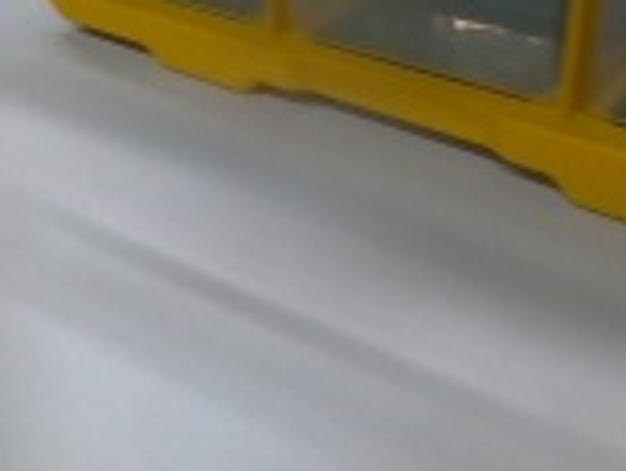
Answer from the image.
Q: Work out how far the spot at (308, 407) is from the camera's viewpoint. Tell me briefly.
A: That's 22.8cm.
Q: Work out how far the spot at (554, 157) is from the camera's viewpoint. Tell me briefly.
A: That's 29.0cm.
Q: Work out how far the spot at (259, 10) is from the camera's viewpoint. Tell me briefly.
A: That's 35.4cm.
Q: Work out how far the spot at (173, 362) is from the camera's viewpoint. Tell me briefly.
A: That's 24.4cm.
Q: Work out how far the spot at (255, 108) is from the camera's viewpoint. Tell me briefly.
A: That's 35.5cm.
